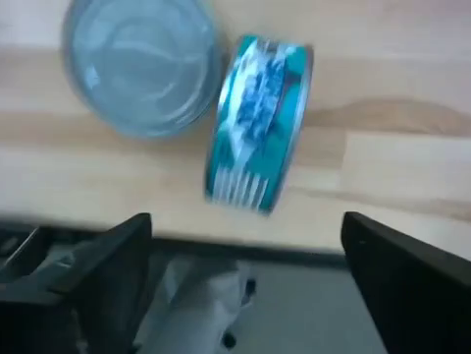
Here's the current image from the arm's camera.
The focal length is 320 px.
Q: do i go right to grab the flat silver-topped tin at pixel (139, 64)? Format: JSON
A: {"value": false}
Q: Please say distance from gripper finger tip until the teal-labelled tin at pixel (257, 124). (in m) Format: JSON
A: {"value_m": 0.040}
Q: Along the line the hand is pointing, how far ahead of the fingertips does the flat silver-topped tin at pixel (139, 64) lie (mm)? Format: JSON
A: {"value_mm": 81}
